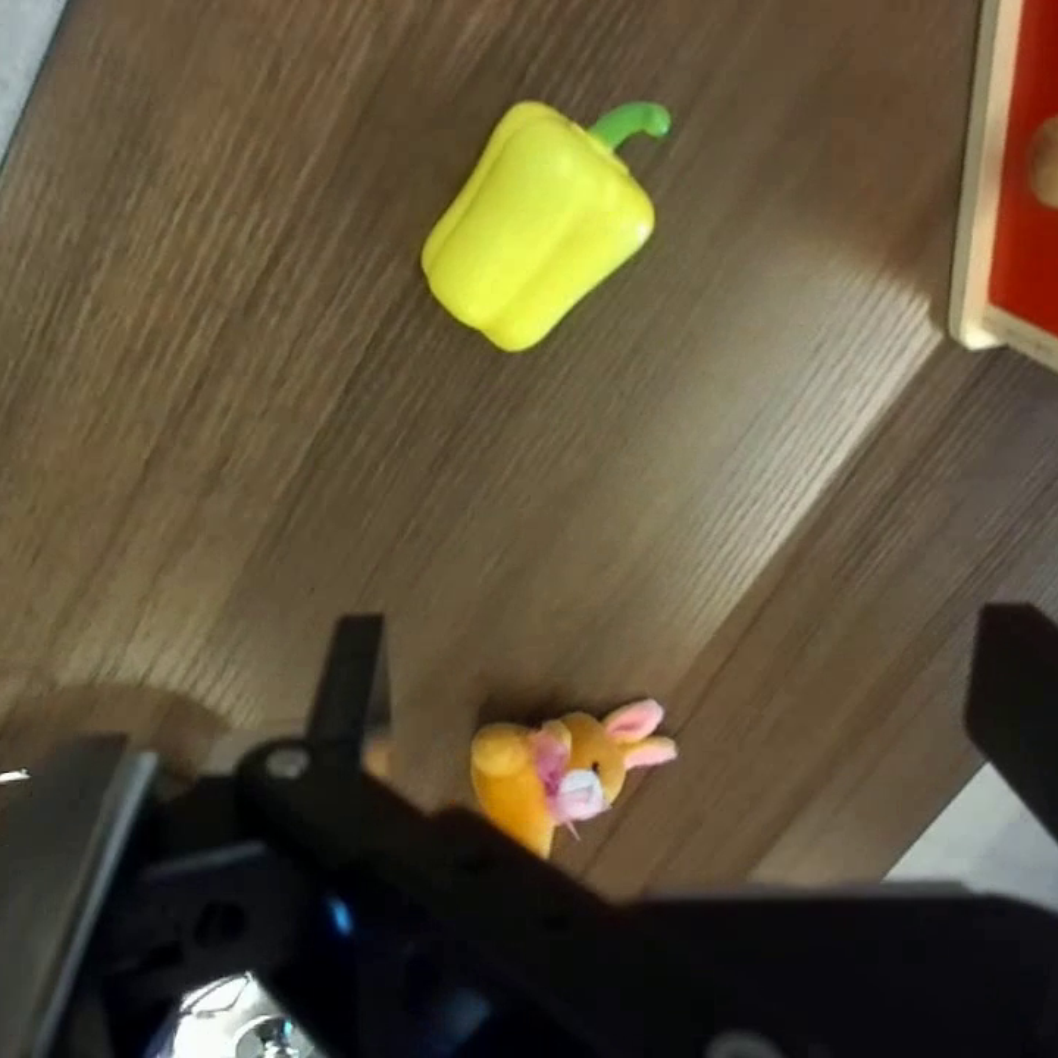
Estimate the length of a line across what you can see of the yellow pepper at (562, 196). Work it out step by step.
Physical span ≈ 6.7 cm
Edge pixels: (480, 330), (618, 108)
Span in pixels = √((618 - 480)² + (330 - 108)²) = 261 px
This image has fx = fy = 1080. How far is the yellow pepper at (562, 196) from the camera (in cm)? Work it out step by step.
Depth = focal length × physical span / span in pixels = 1080 × 6.7 / 261 = 27.7 cm
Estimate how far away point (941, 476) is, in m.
0.391
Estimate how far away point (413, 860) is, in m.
0.091
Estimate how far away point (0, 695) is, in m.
0.349
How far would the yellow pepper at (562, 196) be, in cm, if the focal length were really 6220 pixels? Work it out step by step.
Depth = focal length × physical span / span in pixels = 6220 × 6.7 / 261 = 159.7 cm
